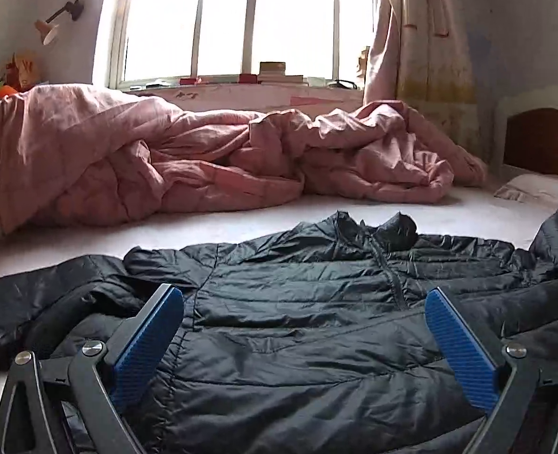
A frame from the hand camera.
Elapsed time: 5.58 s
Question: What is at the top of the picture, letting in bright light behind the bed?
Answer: It is a window.

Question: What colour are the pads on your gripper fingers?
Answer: The pads on my gripper fingers are blue.

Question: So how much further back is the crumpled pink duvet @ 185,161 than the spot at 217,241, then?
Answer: 115 millimeters.

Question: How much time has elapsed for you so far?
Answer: 5.58 seconds.

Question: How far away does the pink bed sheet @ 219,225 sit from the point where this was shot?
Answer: 501 millimeters.

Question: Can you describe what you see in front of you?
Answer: I see a dark quilted jacket spread out on a bed between my two gripper fingers, with a crumpled pink duvet behind it and a bright window beyond.

